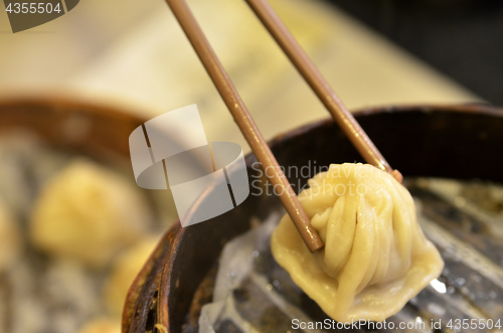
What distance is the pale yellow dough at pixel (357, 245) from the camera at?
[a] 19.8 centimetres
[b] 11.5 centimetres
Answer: a
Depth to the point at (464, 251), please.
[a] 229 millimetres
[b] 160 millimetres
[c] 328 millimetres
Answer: a
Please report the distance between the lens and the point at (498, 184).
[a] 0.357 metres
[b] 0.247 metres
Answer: b
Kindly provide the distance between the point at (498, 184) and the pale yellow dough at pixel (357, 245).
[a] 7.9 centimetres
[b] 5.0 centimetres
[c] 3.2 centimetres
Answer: a
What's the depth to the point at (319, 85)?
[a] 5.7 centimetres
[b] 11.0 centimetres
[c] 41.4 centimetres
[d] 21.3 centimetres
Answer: d
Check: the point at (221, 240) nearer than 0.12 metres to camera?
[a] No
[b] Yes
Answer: a
